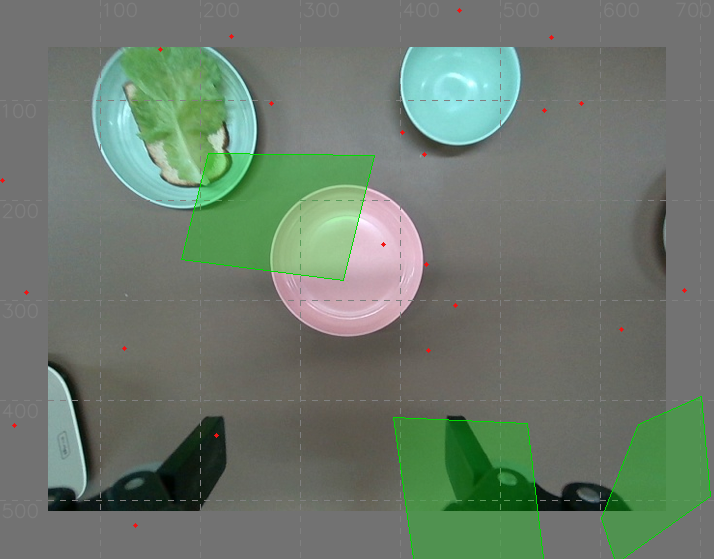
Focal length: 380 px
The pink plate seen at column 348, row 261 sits 35.5 cm from the gripper's fingertips.
